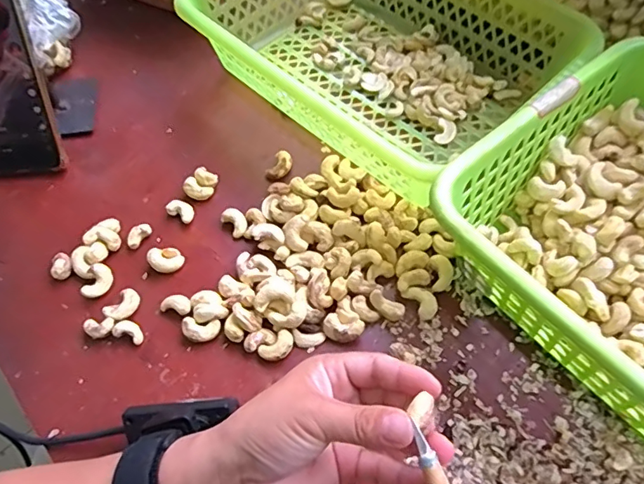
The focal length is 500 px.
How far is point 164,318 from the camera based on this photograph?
0.388 meters

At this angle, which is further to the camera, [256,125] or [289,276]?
[256,125]

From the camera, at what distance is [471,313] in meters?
0.385

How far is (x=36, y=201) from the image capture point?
17.70 inches

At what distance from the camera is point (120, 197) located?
0.448 meters

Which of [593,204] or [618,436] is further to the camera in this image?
[593,204]

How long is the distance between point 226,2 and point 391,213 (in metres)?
0.275

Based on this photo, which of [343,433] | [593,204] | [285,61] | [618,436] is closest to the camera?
[343,433]

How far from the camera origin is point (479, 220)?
400 millimetres

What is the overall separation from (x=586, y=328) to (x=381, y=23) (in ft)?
1.399

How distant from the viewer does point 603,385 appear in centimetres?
32.2

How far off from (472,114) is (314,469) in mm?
364

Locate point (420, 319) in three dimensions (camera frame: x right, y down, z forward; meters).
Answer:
(0.075, 0.060, 0.378)

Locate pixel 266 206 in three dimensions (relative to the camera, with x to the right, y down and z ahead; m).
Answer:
(-0.047, -0.029, 0.433)

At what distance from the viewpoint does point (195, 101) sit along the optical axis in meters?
0.529

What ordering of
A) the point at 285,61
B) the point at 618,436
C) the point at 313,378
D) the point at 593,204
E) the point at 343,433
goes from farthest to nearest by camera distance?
the point at 285,61 → the point at 593,204 → the point at 618,436 → the point at 313,378 → the point at 343,433

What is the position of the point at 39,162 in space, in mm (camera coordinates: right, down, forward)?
(-253, -69, 463)

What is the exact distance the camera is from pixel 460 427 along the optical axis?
1.095 ft

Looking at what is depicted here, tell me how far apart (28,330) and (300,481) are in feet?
0.823

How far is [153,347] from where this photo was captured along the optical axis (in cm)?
37.4

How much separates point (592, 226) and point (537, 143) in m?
0.076

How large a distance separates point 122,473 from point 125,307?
14.9 cm
